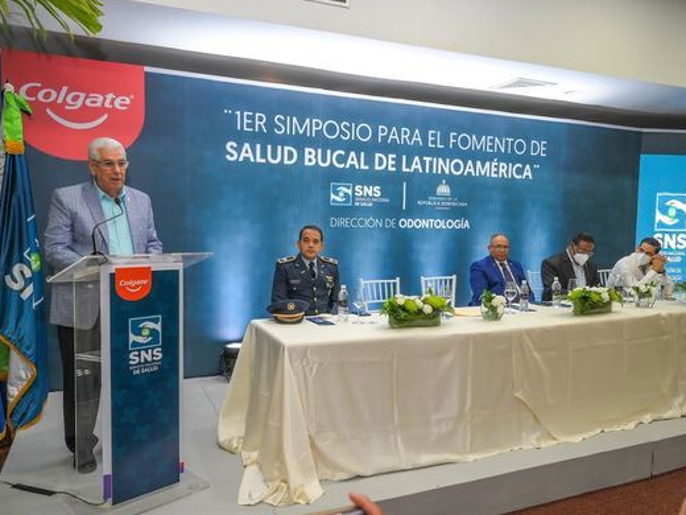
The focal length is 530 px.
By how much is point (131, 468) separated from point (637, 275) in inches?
175

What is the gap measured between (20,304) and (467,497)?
2802mm

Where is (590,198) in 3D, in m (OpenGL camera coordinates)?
(3.03, 0.72, -6.51)

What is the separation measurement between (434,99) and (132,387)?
4592 millimetres

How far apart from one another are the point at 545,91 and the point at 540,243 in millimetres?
1732

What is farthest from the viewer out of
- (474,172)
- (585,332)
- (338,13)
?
(474,172)

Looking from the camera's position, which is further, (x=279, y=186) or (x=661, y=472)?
(x=279, y=186)

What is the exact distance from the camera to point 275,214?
4.85 meters

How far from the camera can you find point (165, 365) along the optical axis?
7.68 feet

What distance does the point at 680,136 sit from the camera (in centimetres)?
669

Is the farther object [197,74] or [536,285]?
[536,285]

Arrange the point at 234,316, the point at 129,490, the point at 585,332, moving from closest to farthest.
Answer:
the point at 129,490 < the point at 585,332 < the point at 234,316

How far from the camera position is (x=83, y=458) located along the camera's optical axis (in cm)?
251

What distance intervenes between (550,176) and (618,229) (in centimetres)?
129

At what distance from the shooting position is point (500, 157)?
595 centimetres

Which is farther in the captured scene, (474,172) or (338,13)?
(474,172)

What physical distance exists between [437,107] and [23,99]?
3738 mm

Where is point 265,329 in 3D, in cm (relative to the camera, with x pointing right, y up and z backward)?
(-39, -36, -269)

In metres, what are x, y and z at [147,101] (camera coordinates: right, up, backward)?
(-1.57, 1.25, -4.31)

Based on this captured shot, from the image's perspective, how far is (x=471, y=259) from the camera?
592cm

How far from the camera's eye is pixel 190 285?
4543mm

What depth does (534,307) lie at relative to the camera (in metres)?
3.60

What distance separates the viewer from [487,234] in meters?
5.99
